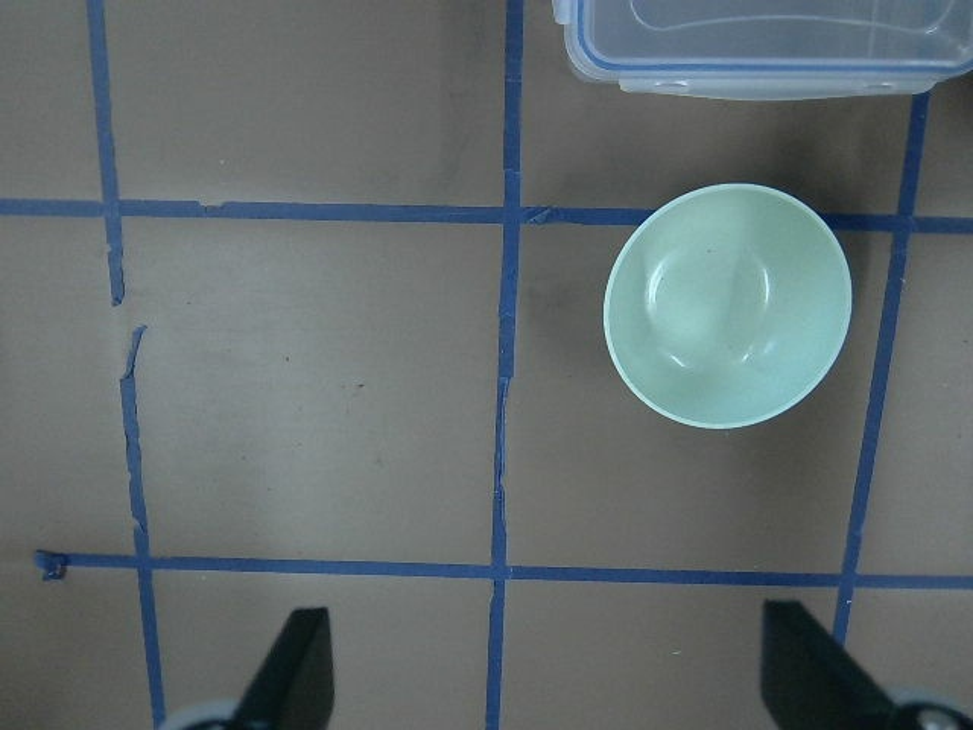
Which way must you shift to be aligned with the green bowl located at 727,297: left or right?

Right, as far as I can tell.

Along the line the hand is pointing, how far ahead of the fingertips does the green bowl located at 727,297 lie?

Approximately 28 centimetres.

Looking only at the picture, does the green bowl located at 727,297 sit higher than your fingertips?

Yes.

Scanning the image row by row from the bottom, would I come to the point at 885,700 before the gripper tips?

Yes.

